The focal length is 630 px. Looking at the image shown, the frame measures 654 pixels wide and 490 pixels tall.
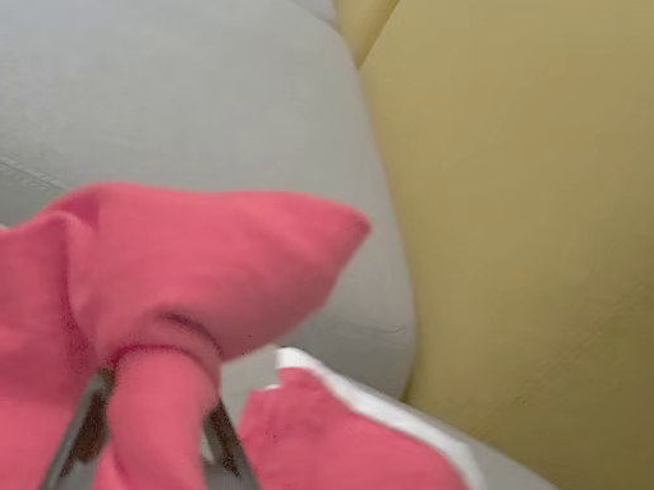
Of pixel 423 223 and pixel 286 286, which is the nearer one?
pixel 286 286

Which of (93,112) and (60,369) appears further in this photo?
(93,112)

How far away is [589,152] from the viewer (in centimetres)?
54.9

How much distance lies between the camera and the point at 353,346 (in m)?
0.506

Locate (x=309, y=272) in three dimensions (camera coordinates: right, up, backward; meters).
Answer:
(-0.002, -0.004, -0.093)

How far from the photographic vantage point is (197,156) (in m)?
0.521

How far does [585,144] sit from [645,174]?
78 mm

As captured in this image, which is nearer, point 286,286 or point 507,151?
point 286,286

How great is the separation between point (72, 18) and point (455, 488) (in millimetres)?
587

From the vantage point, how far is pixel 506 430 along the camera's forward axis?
0.507 metres

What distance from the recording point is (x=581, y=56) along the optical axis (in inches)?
25.11

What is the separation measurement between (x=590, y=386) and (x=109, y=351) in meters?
0.456

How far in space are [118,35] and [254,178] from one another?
241 mm

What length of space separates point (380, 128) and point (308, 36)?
0.228 m

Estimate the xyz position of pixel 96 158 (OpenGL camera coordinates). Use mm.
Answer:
(-168, 67, -458)

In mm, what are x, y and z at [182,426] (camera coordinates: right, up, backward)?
(-17, -22, -74)

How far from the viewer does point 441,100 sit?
887mm

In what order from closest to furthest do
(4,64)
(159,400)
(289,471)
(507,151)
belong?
(159,400), (289,471), (4,64), (507,151)

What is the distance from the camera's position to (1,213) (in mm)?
420

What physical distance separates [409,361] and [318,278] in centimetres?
46.9

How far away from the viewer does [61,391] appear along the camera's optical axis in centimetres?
9.3

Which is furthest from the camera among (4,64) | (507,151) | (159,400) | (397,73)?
(397,73)

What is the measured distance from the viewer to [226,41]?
0.813m
